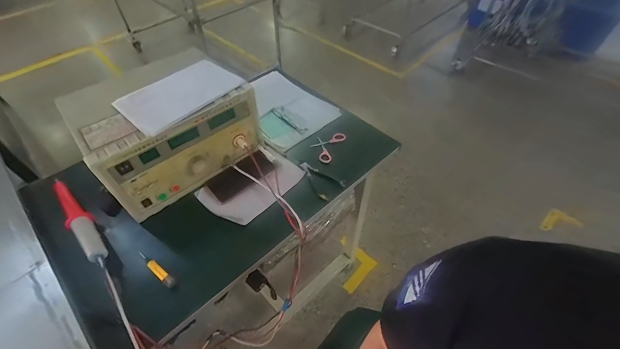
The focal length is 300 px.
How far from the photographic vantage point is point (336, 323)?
120.0cm

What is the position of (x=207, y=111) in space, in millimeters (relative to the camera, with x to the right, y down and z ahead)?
(-199, -123, 579)

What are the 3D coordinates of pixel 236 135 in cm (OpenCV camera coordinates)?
(-16.5, -8.8, 66.4)

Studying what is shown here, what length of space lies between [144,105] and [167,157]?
11.4 cm

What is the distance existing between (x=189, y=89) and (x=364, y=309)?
3.637ft

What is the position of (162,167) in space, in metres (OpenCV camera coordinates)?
(-0.288, -0.014, 0.583)

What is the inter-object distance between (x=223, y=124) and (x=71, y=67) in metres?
2.32

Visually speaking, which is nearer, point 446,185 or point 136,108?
point 136,108

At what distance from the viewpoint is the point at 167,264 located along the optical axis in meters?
0.73

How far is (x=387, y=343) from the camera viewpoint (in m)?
0.34

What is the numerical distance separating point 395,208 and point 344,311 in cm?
63.6

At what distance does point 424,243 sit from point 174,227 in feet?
3.94

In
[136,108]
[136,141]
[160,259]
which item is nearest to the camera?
[136,141]

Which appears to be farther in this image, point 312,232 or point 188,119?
point 312,232

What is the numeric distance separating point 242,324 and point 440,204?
125.1 cm

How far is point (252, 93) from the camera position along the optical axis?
0.62 metres

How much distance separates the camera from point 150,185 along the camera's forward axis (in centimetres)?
58.7

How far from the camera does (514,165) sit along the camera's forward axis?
1.37 m

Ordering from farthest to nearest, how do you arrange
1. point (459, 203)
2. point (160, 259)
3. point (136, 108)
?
point (459, 203) > point (160, 259) > point (136, 108)

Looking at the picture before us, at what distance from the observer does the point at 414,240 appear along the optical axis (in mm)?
1482

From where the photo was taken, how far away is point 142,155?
1.769ft

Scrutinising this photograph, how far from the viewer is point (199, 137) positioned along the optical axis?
0.60m
